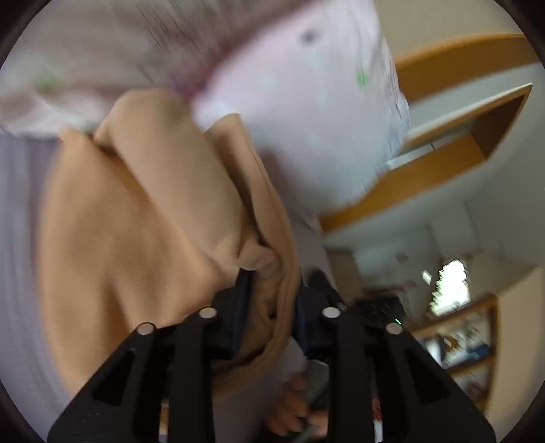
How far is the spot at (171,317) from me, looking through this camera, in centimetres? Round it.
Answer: approximately 10 cm
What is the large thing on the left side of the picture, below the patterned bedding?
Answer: It is a crumpled tan cloth.
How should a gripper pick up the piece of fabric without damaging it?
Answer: Pinch a raised fold gently and lift slowly so the fabric doesn't snag or stretch.
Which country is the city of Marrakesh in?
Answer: Marrakesh is in Morocco.
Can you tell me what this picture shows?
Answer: A tilted, blurry close view shows black gripper fingers at a tan cloth on a bed, with pale floral pillows and wood-edged shelving behind.
